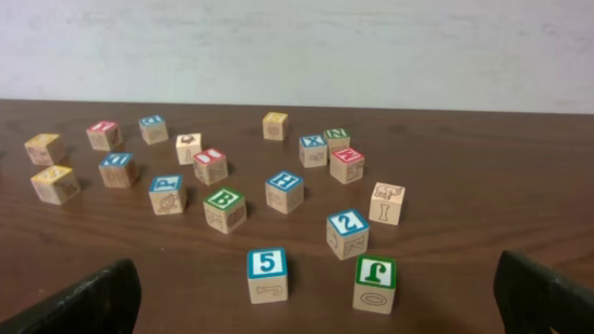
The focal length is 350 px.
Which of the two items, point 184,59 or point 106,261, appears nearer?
point 106,261

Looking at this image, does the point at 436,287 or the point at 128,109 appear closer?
the point at 436,287

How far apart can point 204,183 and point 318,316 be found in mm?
220

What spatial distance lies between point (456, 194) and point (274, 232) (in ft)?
0.699

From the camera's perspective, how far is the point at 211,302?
285mm

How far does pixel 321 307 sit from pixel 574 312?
23.0 centimetres

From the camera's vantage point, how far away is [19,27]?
60.0cm

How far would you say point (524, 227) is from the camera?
345 millimetres

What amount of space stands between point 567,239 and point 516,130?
0.803 ft

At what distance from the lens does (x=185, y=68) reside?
605 millimetres

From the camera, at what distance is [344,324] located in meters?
0.264

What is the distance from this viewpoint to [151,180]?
43.3cm

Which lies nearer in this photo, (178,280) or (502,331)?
(502,331)

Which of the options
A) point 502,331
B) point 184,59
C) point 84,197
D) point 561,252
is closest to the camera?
point 502,331

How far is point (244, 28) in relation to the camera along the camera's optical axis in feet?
1.829

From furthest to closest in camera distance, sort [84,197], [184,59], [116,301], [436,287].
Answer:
1. [184,59]
2. [84,197]
3. [436,287]
4. [116,301]

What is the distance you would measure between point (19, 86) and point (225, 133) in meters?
0.435

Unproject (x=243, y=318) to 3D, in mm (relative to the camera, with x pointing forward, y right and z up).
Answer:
(272, -41, -116)

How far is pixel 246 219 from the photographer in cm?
36.5

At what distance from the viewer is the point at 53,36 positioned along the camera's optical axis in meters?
0.601

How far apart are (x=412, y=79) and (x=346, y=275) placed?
0.388 m

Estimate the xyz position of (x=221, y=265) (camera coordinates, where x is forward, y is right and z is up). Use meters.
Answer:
(0.317, -0.067, -0.088)

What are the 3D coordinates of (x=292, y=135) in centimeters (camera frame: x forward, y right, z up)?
(52.5, -0.6, 4.8)
